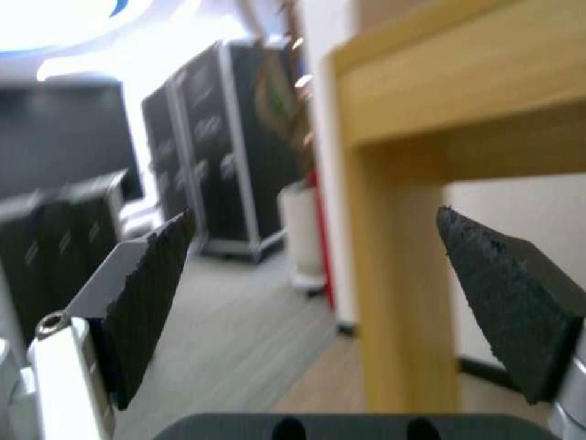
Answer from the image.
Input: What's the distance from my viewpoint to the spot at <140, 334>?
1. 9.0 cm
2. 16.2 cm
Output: 1.
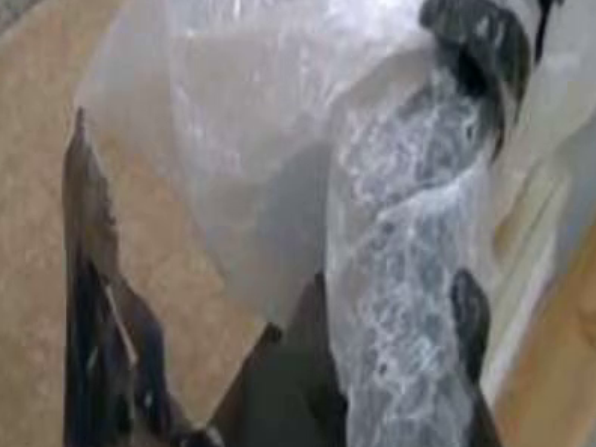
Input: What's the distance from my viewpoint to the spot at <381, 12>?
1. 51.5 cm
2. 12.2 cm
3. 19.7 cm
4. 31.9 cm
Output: 2.
